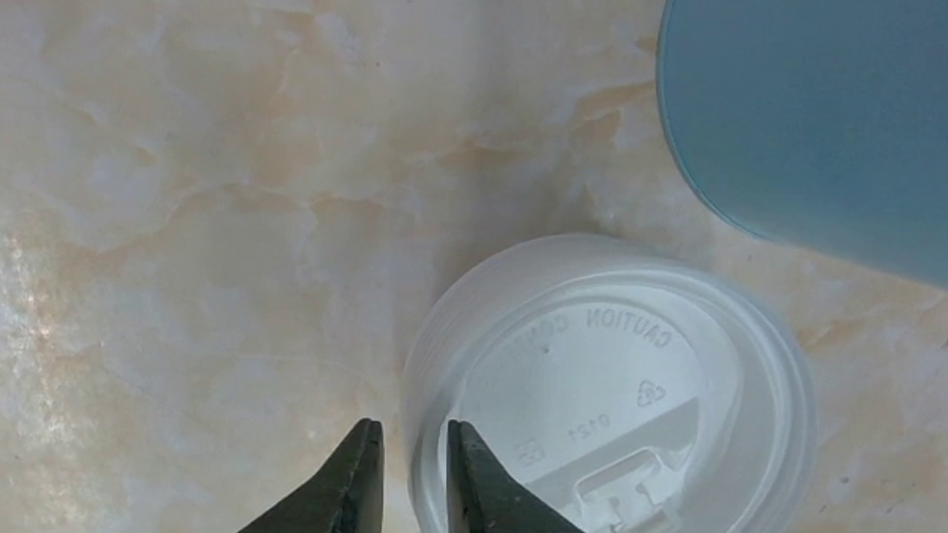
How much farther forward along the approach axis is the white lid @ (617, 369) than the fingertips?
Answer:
The white lid @ (617, 369): 0.012 m.
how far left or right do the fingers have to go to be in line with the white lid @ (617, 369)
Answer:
Best guess: 0.045 m right.
